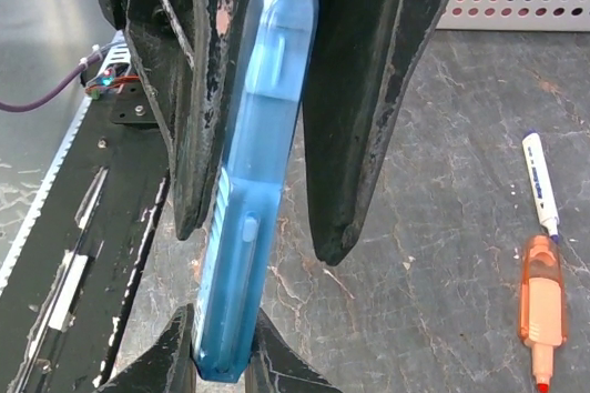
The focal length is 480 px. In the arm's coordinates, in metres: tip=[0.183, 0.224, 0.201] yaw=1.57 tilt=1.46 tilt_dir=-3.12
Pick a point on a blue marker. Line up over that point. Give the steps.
Blue marker: at (266, 90)
Going straight down, the gripper lands at: (222, 315)
Gap right in the picture ≈ 0.019 m
Gap up in the picture ≈ 0.008 m
Picture right, in the arm's axes = (cos(yaw), sin(yaw)) = (cos(1.57), sin(1.57)) = (0.001, 1.000)
Picture up, in the arm's axes = (-sin(yaw), cos(yaw)) = (-1.000, 0.001)
Move = gap right × picture right + gap up × picture up = 0.019 × (0.001, 1.000) + 0.008 × (-1.000, 0.001) = (-0.008, 0.019) m
New position = tip + move = (0.183, 0.224) + (-0.008, 0.019) = (0.175, 0.243) m
Distance to move = √((-0.008)² + 0.019²) = 0.021 m
Lined up before the move (within 0.02 m)? 0.021 ≥ 0.02, so no
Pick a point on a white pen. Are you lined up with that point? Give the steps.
White pen: at (545, 201)
Going straight down, the gripper lands at: (222, 315)
Gap right in the picture ≈ 0.221 m
Gap up in the picture ≈ 0.168 m
Picture right, in the arm's axes = (cos(yaw), sin(yaw)) = (cos(1.57), sin(1.57)) = (0.001, 1.000)
Picture up, in the arm's axes = (-sin(yaw), cos(yaw)) = (-1.000, 0.001)
Move = gap right × picture right + gap up × picture up = 0.221 × (0.001, 1.000) + 0.168 × (-1.000, 0.001) = (-0.168, 0.221) m
New position = tip + move = (0.183, 0.224) + (-0.168, 0.221) = (0.015, 0.445) m
Distance to move = √((-0.168)² + 0.221²) = 0.278 m
Lined up (within 0.02 m)? 0.278 ≥ 0.02, so no
